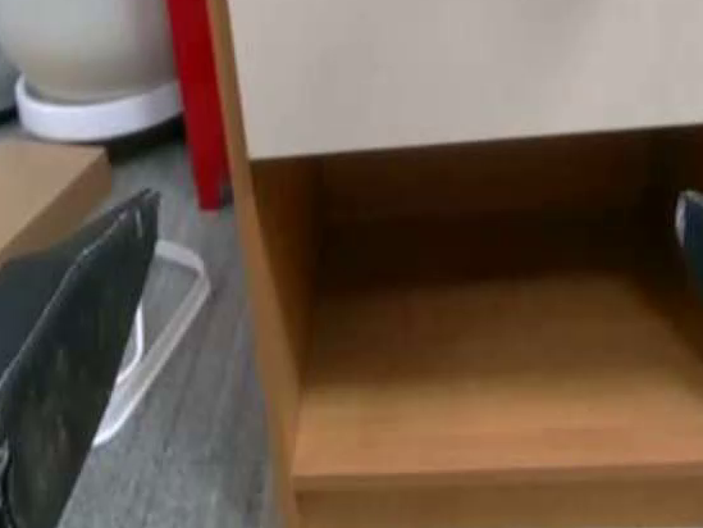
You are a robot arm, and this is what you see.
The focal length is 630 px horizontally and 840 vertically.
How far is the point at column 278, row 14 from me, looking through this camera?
13.0 inches from the camera.
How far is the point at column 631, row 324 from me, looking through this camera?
22.7 inches from the camera.
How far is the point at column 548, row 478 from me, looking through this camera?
18.9 inches from the camera.
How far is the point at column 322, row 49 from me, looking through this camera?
13.3 inches from the camera.
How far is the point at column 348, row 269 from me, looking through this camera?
26.6 inches from the camera.
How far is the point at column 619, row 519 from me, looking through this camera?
19.9 inches from the camera.
